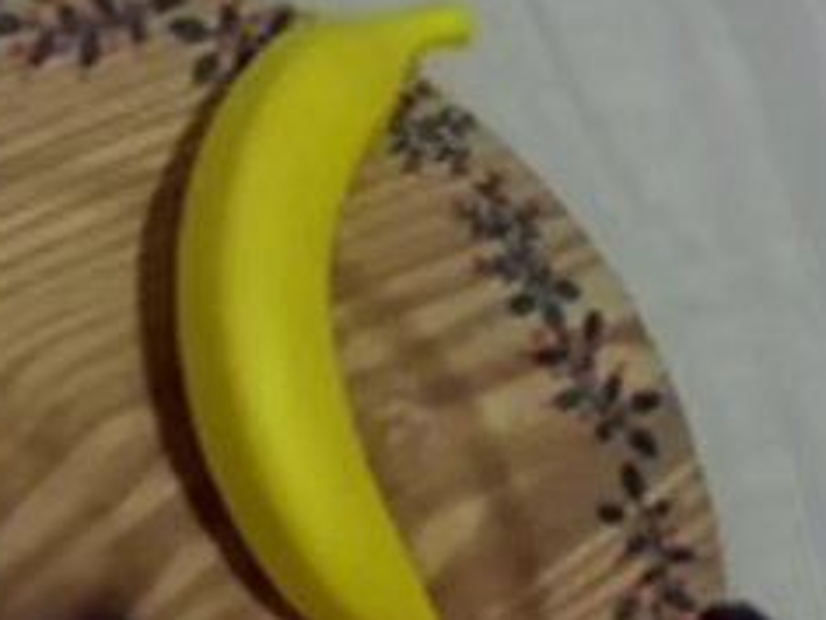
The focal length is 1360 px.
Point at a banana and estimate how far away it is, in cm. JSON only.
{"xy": [306, 106], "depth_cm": 29.9}
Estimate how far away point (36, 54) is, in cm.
30.6
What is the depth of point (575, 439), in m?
0.344
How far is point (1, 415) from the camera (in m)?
0.300
